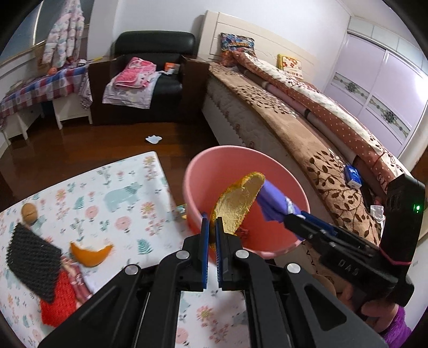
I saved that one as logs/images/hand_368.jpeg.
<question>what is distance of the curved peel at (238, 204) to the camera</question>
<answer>Approx. 5.0 in</answer>
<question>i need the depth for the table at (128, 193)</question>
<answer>Approx. 9.2 in</answer>
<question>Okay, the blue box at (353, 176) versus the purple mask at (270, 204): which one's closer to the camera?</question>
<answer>The purple mask</answer>
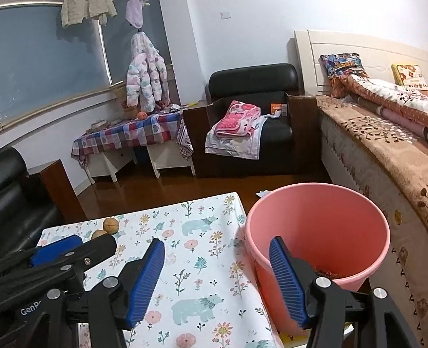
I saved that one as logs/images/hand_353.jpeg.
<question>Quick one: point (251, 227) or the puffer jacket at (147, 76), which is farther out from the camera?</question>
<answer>The puffer jacket at (147, 76)</answer>
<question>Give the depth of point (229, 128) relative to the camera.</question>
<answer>Approx. 51.4 in</answer>
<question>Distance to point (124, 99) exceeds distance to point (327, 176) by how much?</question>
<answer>Approx. 19.1 in</answer>
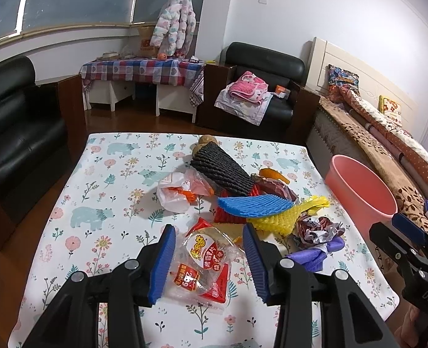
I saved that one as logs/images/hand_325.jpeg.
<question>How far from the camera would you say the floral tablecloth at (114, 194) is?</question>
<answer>Approx. 9.9 in</answer>
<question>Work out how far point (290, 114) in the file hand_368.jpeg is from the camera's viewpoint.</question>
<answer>Approx. 24.9 in</answer>
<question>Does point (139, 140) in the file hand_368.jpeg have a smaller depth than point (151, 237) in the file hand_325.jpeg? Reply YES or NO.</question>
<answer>NO</answer>
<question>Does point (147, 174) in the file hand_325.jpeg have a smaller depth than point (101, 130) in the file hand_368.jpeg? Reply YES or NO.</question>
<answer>YES</answer>
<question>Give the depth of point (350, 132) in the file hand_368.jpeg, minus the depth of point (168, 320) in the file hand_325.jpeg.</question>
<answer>11.8 in</answer>
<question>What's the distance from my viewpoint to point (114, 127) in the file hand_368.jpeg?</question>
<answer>Approx. 43.1 in</answer>
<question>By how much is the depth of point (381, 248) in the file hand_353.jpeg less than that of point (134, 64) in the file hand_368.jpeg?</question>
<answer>30.0 in</answer>
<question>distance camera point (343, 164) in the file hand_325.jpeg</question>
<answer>Approx. 16.8 in</answer>
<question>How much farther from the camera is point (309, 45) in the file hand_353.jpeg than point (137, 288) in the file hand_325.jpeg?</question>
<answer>53.7 in</answer>
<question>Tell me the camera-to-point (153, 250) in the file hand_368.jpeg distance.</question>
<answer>Approx. 7.6 in</answer>
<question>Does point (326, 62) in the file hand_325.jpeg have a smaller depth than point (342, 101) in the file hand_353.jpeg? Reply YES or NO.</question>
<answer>NO</answer>
